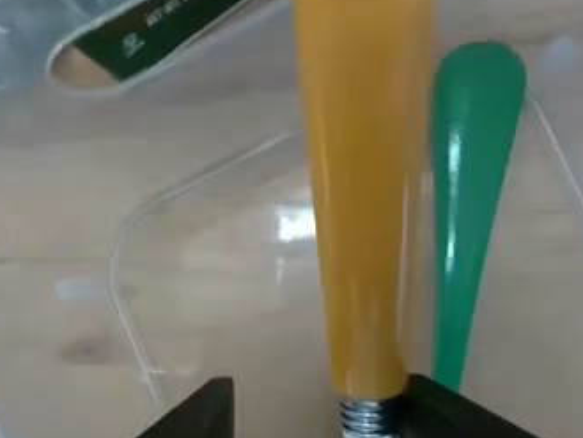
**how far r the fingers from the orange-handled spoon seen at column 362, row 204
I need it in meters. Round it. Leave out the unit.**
0.04

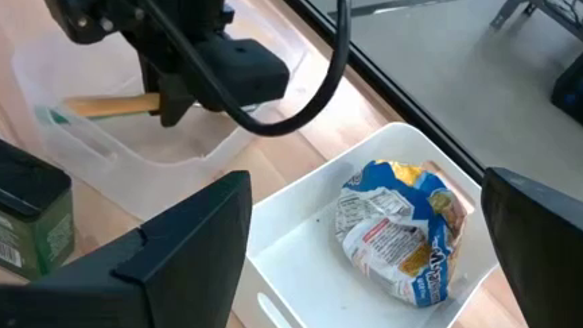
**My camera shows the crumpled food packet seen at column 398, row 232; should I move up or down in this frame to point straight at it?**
down

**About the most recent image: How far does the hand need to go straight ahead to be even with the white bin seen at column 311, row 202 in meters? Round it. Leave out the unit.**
0.21

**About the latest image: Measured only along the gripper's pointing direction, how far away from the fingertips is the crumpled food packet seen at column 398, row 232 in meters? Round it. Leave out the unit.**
0.17

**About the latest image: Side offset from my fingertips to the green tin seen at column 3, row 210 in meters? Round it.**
left by 0.18

